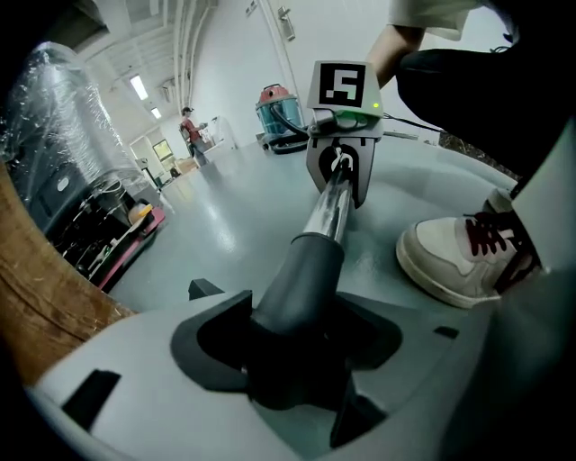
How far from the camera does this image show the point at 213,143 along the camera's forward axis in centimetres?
292.7

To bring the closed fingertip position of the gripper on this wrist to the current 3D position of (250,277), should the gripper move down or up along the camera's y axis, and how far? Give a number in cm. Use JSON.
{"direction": "down", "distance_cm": 2.6}

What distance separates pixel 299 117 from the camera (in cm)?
88.7

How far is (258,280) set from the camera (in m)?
0.192

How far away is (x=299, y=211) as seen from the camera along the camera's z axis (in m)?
0.293

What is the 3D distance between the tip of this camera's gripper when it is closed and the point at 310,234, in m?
0.050

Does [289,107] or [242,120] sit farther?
[242,120]

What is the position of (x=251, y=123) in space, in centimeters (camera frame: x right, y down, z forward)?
(-55.0, -154.3, 169.8)

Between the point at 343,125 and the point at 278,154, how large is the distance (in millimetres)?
699

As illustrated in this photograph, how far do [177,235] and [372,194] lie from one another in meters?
0.563

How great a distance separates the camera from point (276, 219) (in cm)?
29.2

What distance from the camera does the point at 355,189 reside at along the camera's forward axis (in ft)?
0.597

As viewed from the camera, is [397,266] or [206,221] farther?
[206,221]

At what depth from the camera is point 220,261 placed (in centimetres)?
23.8

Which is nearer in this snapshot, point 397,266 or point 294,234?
point 397,266

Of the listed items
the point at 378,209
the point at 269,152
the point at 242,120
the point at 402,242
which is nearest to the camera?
the point at 402,242

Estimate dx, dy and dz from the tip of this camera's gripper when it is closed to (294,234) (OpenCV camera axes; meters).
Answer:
(0.004, -0.039, 0.135)

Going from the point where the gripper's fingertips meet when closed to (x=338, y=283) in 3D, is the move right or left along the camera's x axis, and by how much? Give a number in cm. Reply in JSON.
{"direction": "right", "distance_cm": 5.8}

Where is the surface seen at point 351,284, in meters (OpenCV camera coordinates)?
(0.080, 0.074, 0.156)

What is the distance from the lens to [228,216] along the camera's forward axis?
356 millimetres

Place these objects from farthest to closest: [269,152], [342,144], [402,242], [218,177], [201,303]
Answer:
1. [269,152]
2. [218,177]
3. [342,144]
4. [402,242]
5. [201,303]

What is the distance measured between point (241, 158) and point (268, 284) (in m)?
1.084

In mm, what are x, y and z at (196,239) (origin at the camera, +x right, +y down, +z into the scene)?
(-240, 34, 314)

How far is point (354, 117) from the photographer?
0.135 meters

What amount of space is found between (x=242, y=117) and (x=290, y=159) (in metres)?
1.976

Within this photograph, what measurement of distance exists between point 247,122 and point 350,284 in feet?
7.974

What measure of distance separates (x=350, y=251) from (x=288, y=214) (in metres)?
0.153
